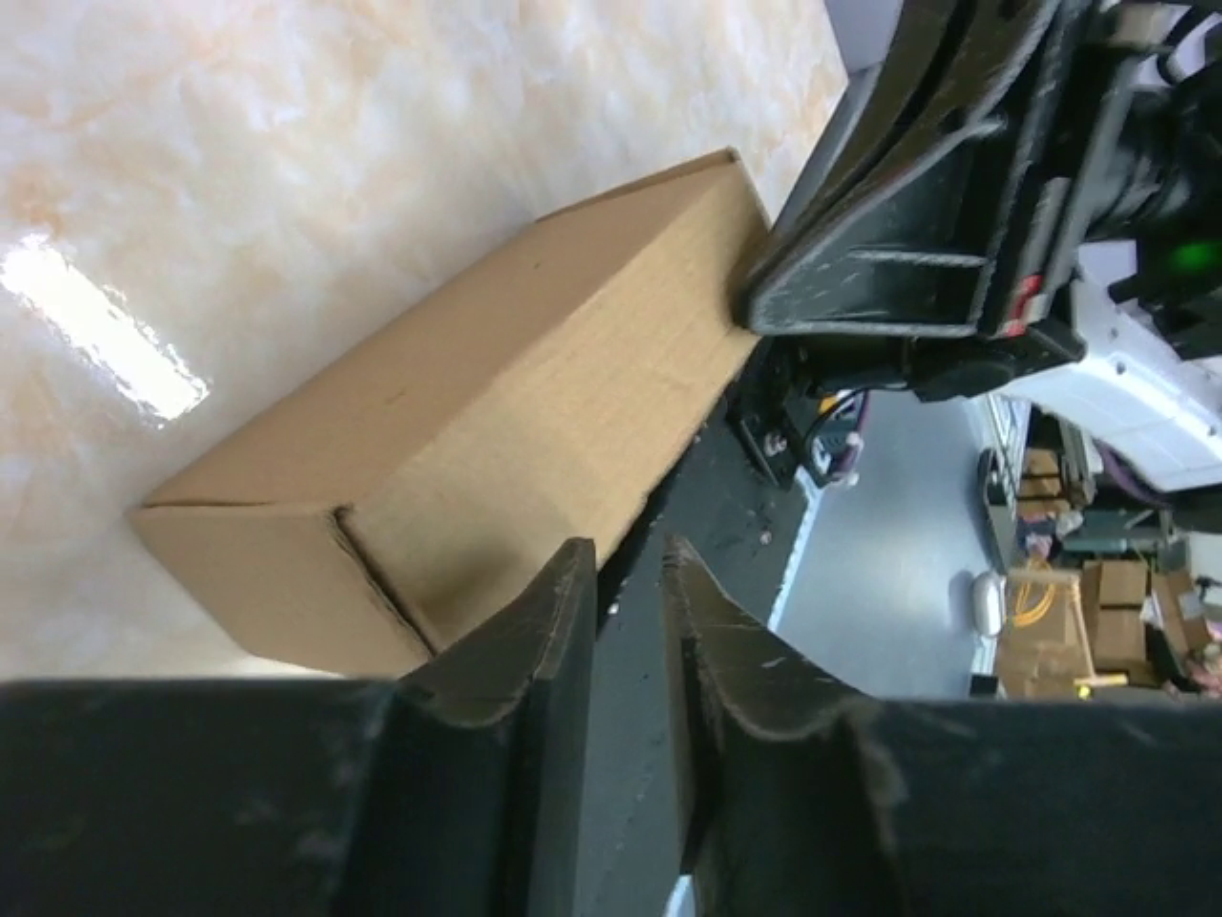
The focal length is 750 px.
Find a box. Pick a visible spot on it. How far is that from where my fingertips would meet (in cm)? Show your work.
Where the fingertips would meet: pixel (625, 556), depth: about 14.9 cm
Box: pixel (510, 419), depth: about 15.2 cm
Ahead = object depth - fingertip depth = 15.2 - 14.9 = 0.3 cm
Right of the fingertips: about -2.3 cm
Down from the fingertips: about -2.7 cm
Straight-line distance = sqrt(ahead^2 + right^2 + down^2) = sqrt(0.3^2 + (-2.3)^2 + (-2.7)^2) = 3.6 cm
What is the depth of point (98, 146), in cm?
17.7
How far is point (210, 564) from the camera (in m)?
0.167
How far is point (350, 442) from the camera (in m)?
0.151
